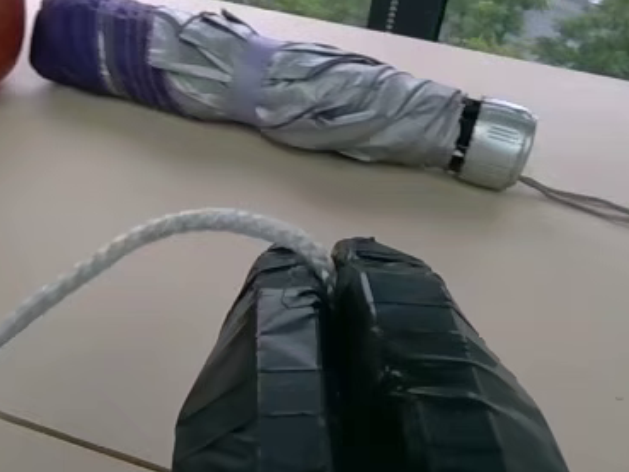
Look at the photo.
Point <33, 408> appears at a camera distance of 0.159 meters.
From where the picture was taken, point <132, 149> is about 0.280 meters away.
The estimated depth of point <60, 116> from the camera is 0.295 meters.
